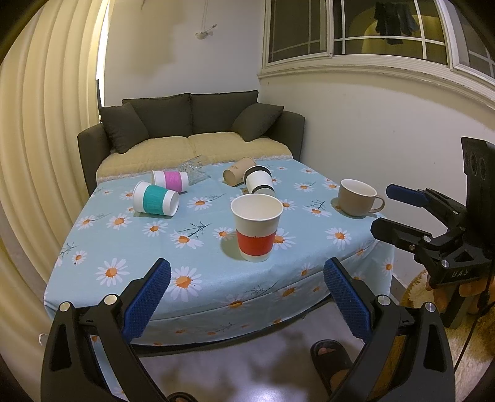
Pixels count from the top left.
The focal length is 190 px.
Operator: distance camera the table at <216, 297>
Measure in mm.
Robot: 258 mm.
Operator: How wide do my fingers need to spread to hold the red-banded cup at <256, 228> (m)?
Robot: 0.061 m.
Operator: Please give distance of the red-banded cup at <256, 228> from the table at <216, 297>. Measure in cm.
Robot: 11.9 cm.
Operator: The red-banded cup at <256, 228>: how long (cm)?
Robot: 10.4 cm.
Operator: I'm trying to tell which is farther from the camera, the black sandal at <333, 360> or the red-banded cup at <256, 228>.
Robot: The black sandal.
